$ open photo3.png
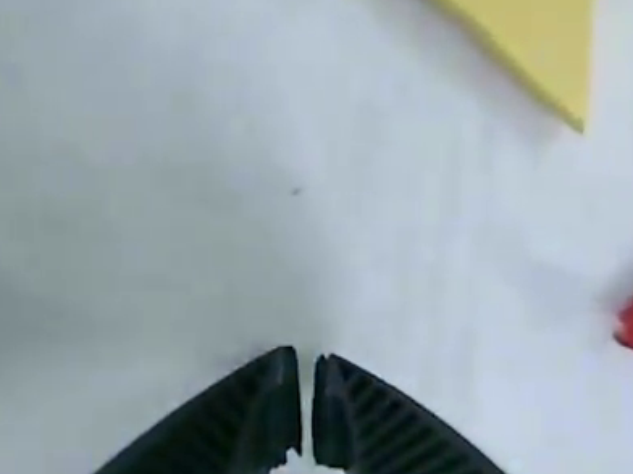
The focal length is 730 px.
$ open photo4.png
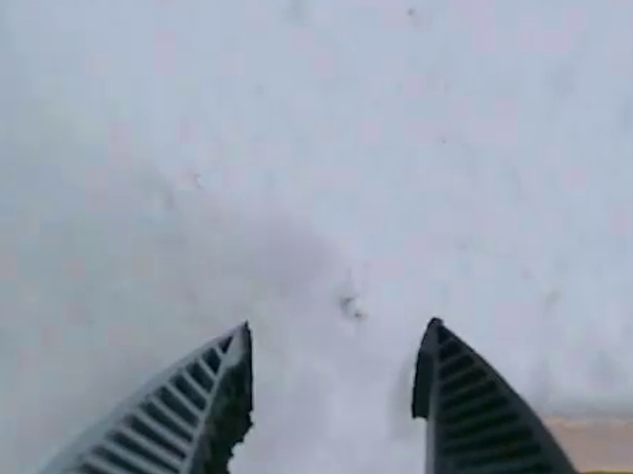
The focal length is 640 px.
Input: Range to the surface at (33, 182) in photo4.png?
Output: 14.9 cm.
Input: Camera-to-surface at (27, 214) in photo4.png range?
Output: 14.9 cm.
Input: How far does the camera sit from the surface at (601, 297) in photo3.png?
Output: 11.9 cm.
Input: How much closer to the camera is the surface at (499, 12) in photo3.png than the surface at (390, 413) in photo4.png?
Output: 5.3 cm.
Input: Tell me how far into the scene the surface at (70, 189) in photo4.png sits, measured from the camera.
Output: 15.0 cm.
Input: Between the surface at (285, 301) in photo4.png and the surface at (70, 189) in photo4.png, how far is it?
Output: 5.7 cm.
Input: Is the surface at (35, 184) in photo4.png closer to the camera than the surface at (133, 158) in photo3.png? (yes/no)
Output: No.
